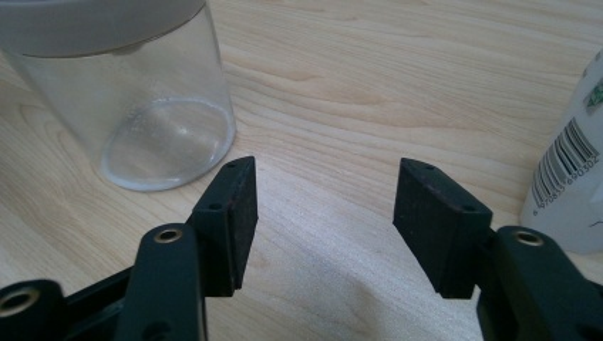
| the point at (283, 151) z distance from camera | 17.2 centimetres. |
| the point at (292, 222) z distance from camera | 14.3 centimetres. |
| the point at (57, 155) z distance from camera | 17.2 centimetres. |
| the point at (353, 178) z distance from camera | 15.9 centimetres. |
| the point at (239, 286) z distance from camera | 7.9 centimetres. |
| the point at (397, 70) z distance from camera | 22.1 centimetres. |
